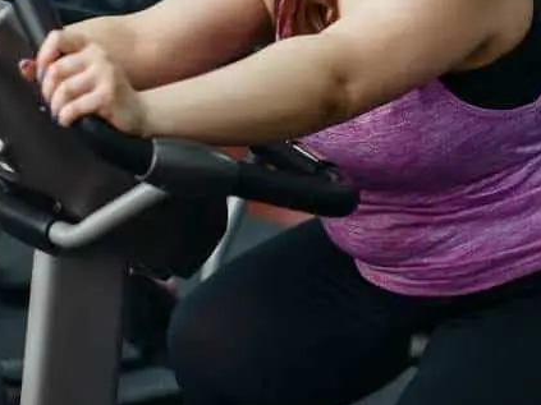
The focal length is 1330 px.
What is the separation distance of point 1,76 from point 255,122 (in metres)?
0.22

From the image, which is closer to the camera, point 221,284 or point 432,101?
point 432,101

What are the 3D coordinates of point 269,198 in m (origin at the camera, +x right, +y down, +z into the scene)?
(0.00, 0.00, 1.14)

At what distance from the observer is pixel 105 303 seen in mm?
1274

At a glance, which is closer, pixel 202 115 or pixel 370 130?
pixel 202 115

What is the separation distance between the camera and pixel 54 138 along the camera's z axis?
1171 millimetres

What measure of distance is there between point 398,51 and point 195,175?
10.4 inches

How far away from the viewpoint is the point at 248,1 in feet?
5.27

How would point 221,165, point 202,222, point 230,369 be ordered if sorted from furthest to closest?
point 230,369 → point 202,222 → point 221,165

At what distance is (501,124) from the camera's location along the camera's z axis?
1414 millimetres

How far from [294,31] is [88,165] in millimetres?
410

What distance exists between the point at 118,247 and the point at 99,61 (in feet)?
0.84

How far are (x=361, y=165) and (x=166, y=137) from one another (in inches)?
16.1

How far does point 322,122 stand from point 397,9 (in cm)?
13

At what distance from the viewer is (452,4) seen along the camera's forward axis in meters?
1.26

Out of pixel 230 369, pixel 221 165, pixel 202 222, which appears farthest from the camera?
pixel 230 369

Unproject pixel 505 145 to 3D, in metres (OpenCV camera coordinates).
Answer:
(0.25, -0.06, 1.44)

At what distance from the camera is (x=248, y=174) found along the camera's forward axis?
1109mm

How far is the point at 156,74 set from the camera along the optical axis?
5.14 feet

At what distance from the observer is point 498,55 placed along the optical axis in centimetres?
136

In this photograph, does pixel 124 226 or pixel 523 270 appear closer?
pixel 124 226

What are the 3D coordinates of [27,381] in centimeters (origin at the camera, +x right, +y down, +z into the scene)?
(-23, 17, 129)

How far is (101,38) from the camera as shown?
5.02 feet
